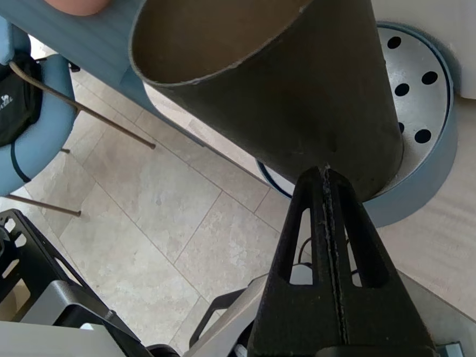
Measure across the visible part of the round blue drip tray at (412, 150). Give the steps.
True size: about 10.2 cm
Edge pixels: (407, 216), (421, 35)
Size in pixels = sqrt((421 - 407)^2 + (216 - 35)^2) = 182 px
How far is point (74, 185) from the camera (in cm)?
182.9
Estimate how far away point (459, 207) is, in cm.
20.3
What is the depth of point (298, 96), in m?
0.099
